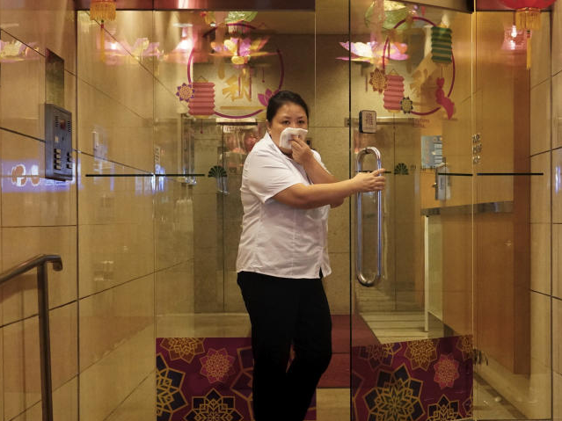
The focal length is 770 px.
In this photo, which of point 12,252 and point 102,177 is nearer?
point 12,252

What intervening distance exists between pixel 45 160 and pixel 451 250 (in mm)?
1842

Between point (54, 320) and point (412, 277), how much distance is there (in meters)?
1.56

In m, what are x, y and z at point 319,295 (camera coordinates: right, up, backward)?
(0.17, -0.37, -3.35)

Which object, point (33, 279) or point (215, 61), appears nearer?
point (33, 279)

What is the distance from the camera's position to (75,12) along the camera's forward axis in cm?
358

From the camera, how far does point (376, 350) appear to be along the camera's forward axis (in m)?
3.47

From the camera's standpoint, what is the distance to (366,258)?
3405 millimetres

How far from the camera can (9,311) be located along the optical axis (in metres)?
2.78

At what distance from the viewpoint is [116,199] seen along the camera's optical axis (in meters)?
3.67

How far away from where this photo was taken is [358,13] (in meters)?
3.30

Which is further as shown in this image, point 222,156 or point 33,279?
point 222,156

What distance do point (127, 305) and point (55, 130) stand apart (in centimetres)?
94

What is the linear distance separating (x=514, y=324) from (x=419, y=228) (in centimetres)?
73

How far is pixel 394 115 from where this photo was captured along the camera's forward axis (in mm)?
3436

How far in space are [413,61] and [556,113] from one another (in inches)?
27.7

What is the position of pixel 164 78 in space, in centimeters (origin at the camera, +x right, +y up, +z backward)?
(-56, 63, -368)

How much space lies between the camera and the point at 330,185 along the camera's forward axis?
3.15 meters

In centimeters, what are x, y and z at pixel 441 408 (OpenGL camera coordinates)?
(75, -92, -359)

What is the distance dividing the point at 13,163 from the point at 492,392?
2403mm

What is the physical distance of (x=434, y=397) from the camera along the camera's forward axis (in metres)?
3.58
